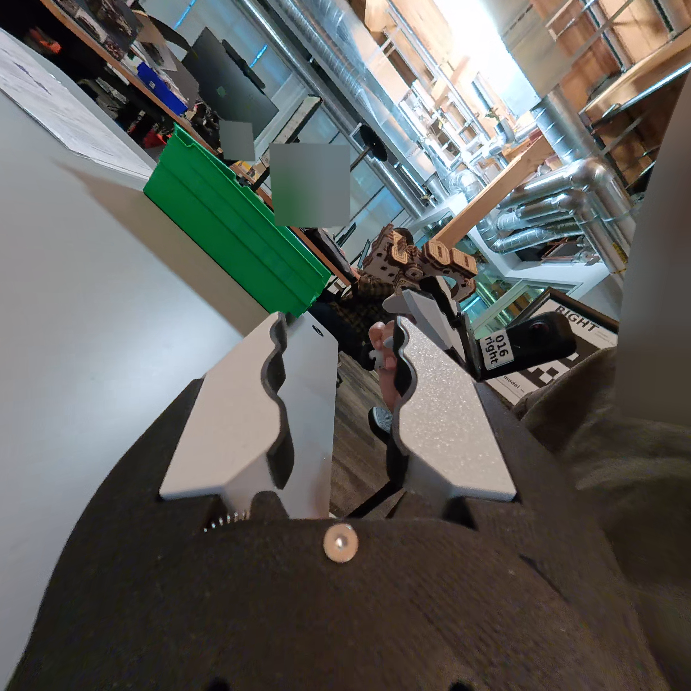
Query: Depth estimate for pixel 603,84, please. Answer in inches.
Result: 93.9 in.
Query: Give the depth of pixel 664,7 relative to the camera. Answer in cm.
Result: 183.4 cm.
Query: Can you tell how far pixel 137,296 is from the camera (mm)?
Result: 235 mm.
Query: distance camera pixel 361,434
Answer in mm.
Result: 2405 mm.
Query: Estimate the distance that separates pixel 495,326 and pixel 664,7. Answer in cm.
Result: 309.3 cm.
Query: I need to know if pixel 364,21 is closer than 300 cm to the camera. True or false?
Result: False.
